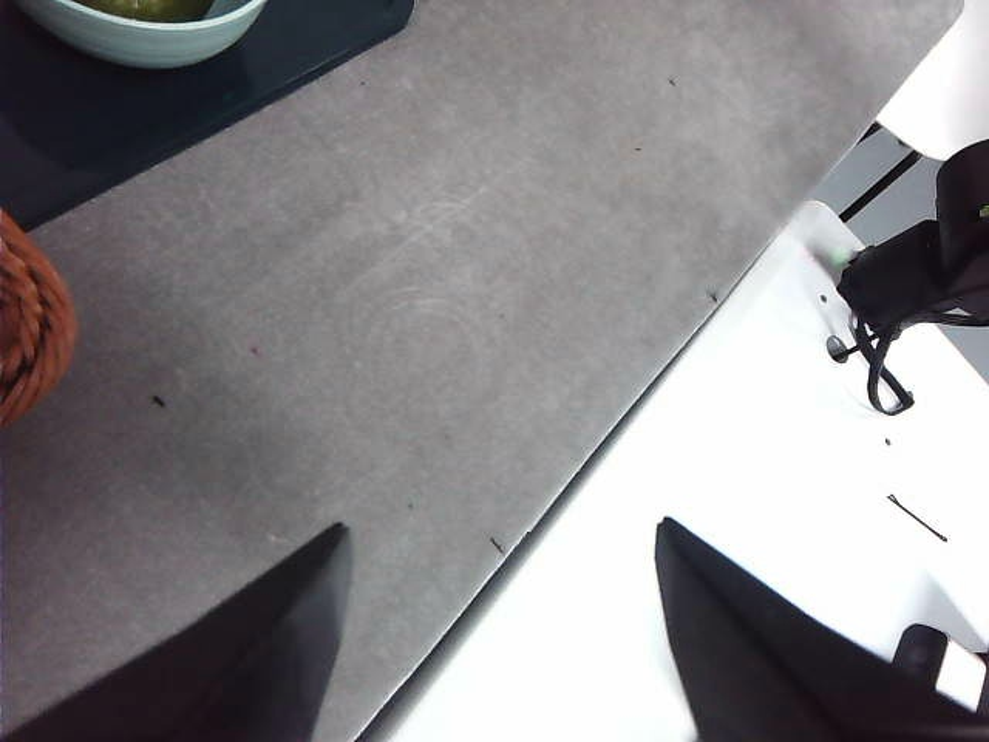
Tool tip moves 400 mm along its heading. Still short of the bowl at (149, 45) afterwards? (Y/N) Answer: N.
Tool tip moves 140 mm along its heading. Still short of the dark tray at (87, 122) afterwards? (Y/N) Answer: Y.
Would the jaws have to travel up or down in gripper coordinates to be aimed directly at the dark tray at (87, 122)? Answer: Up.
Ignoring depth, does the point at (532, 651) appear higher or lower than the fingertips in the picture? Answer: Lower.
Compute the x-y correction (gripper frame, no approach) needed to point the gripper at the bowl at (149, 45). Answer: 15.0 cm to the left; 9.6 cm up.
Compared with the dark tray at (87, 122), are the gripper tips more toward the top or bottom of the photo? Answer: Bottom.
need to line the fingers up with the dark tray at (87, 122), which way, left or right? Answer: Left.
